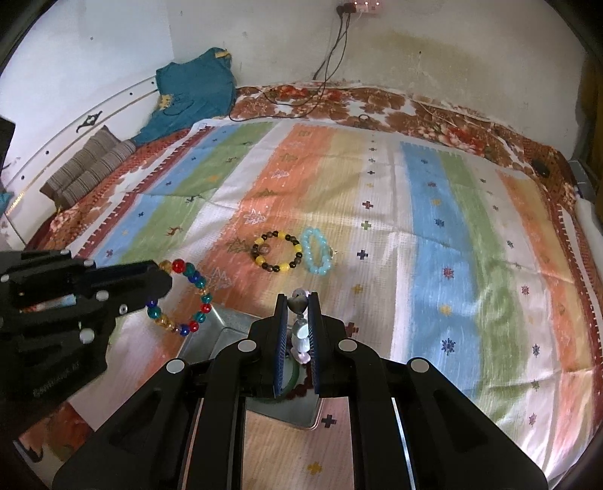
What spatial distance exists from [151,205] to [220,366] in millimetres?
500

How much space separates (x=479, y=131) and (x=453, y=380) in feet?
2.772

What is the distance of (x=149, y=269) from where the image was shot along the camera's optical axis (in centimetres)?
11.2

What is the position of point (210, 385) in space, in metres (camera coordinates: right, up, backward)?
(-0.027, -0.042, -0.057)

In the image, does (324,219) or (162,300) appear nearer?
(162,300)

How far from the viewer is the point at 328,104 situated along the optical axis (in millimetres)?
737

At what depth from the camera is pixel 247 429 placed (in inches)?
7.22

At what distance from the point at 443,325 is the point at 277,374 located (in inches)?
10.84

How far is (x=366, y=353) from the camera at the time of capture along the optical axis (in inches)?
2.87

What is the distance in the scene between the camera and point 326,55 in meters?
0.709

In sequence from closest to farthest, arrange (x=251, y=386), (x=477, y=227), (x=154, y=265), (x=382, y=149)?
(x=251, y=386)
(x=154, y=265)
(x=477, y=227)
(x=382, y=149)

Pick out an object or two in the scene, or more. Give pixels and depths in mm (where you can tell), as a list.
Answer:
- green bangle [291, 380]
- multicoloured glass-bead bracelet [181, 298]
- light blue bead bracelet [317, 250]
- striped bedspread [434, 226]: 365 mm
- yellow-and-dark-brown bead bracelet [277, 250]
- shiny metal tray [211, 320]: 230 mm

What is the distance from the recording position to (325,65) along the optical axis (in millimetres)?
749

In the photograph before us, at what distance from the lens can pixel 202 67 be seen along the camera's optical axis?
30.76 inches

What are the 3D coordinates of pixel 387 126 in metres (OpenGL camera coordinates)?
(0.281, 0.388, -0.642)

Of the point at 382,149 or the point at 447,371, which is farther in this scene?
the point at 382,149

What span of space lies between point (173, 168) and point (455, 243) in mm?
682

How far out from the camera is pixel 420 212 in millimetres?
386
